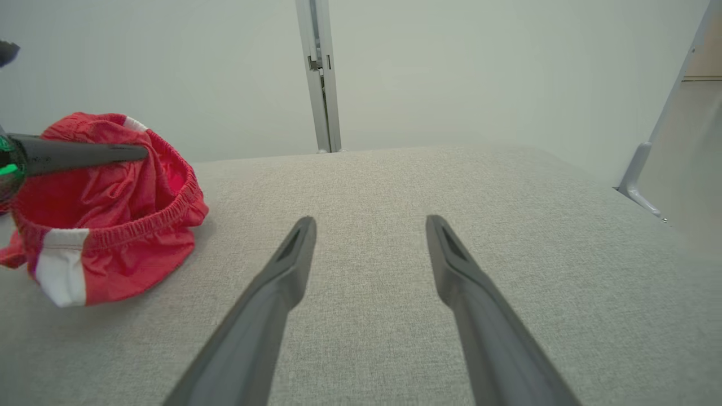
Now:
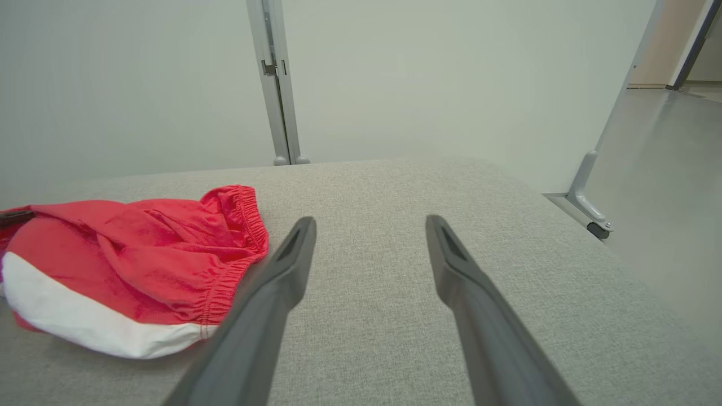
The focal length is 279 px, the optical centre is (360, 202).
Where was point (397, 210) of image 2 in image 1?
[449, 187]
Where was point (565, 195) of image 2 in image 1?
[616, 188]
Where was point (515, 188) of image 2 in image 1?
[569, 170]
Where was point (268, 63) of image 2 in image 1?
[314, 58]
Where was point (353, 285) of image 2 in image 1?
[413, 249]
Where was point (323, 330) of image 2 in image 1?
[388, 285]
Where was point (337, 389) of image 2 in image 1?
[406, 336]
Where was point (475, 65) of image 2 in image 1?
[520, 53]
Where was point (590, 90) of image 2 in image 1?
[644, 76]
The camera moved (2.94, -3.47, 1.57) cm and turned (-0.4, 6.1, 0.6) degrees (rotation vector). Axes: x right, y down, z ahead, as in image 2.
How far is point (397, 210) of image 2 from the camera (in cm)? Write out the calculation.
Same point in image 1: (449, 187)
Lens distortion: small
Corrected for the turn = (449, 187) rotated by (0.4, -6.1, -0.6) degrees = (417, 185)
Disparity in y = 185 - 210 = -25 px
Pixels from centre = 185 - 202 = -17 px
Depth = (focal length · move down - pixels from centre · move ahead) / disparity = (279 · (-3.47) - (-17) · 1.57) / (-25) = (-968.13 - (-26.69)) / (-25) = -941.44 / (-25) = 37.7 cm
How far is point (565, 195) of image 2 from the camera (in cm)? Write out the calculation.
Same point in image 1: (616, 188)
Lens distortion: too large to triangulate
Depth ≈ 100.2 cm
